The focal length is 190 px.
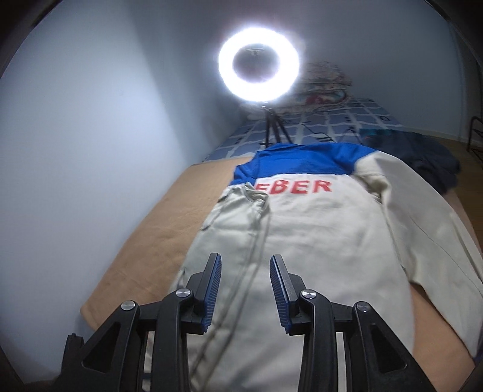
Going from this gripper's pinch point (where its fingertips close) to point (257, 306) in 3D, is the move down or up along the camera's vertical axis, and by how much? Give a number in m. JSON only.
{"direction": "down", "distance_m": 0.120}

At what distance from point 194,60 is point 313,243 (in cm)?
104.3

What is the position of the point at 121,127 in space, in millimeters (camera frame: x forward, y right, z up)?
(485, -414, 270)

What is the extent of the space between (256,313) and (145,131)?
2.207 ft

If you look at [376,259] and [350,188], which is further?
[350,188]

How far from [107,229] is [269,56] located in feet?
2.51

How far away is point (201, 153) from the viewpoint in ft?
2.82

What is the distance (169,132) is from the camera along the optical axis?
2.229 feet

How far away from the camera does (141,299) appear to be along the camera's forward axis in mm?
331

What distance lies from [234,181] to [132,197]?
1.170 feet

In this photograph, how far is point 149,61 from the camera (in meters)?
0.52

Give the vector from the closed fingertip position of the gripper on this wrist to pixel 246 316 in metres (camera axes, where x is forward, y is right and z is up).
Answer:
(0.122, 0.004, -0.134)

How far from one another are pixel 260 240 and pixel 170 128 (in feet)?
1.99

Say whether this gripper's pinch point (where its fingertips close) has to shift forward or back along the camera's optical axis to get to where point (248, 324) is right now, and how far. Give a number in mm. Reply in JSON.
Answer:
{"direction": "forward", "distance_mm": 112}

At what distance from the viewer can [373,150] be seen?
370mm

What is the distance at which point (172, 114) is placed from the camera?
68.5 centimetres

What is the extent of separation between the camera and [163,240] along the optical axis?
464mm

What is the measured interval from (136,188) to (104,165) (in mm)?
152

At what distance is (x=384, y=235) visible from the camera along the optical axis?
0.27 meters

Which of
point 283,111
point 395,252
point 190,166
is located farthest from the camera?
point 283,111

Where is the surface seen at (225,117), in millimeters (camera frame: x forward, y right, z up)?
(1024, -109, 540)

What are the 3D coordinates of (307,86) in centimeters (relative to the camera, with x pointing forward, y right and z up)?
(88.5, 38.2, 71.5)

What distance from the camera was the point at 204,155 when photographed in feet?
2.86

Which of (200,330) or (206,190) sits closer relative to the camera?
(200,330)

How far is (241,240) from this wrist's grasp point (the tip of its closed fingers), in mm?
234

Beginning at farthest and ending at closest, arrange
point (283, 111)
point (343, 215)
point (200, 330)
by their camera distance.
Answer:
point (283, 111), point (343, 215), point (200, 330)
